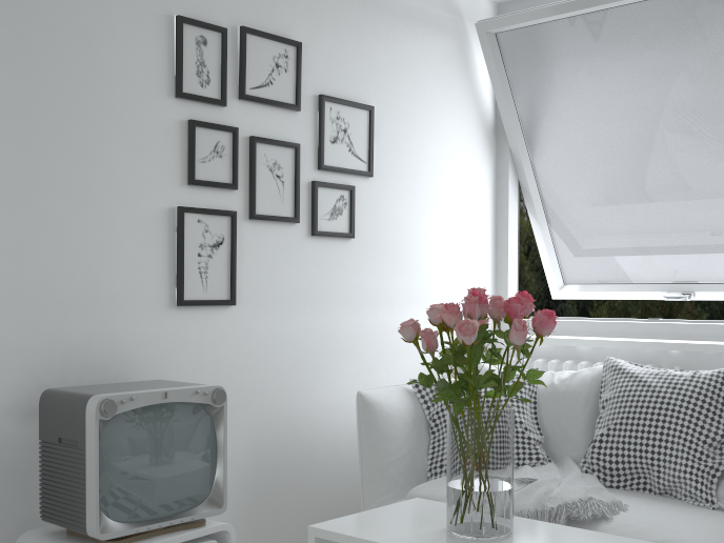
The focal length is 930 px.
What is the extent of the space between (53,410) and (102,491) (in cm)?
25

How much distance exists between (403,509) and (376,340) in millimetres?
1147

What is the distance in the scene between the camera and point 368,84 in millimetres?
3562

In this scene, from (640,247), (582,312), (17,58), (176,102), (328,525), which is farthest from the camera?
(582,312)

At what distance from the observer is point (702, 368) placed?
3.46 meters

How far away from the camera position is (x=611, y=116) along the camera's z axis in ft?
12.7

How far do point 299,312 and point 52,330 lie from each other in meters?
0.97

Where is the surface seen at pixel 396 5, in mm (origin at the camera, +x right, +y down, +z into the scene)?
(131, -1031, 3693)

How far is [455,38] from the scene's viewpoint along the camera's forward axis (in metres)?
3.99

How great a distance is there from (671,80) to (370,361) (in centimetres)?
157

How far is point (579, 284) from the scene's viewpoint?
4.37 metres

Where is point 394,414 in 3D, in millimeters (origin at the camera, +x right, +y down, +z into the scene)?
(110, 490, 3195)

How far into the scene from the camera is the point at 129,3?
2747 mm

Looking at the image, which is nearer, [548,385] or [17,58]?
[17,58]

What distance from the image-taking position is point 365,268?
3535 millimetres

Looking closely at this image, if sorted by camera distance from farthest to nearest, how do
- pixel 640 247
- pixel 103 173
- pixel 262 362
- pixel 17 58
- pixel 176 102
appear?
pixel 640 247
pixel 262 362
pixel 176 102
pixel 103 173
pixel 17 58

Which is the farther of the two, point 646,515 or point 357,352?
point 357,352

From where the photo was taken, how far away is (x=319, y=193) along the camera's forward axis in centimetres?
333

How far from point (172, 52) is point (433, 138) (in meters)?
1.34

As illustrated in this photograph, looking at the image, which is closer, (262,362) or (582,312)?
(262,362)

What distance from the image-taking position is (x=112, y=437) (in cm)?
223

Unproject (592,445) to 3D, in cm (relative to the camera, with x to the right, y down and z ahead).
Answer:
(77, 58, 314)

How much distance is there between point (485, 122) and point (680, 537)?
7.06ft
